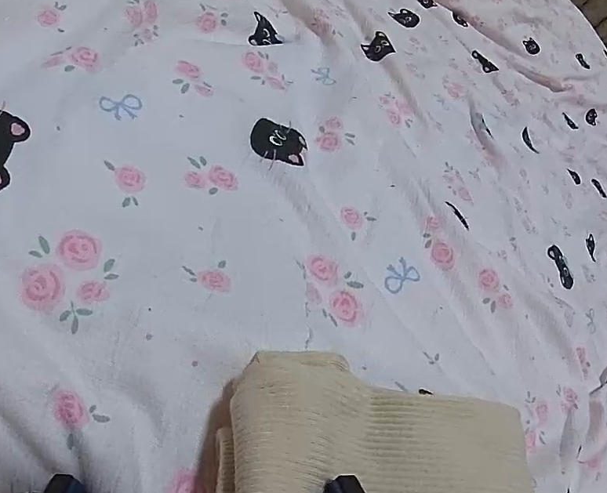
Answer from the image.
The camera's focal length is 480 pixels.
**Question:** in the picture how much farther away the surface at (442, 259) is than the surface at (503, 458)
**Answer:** approx. 0.083 metres

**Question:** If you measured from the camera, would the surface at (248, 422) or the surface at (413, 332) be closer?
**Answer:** the surface at (248, 422)

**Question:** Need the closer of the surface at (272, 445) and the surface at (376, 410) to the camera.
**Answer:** the surface at (272, 445)

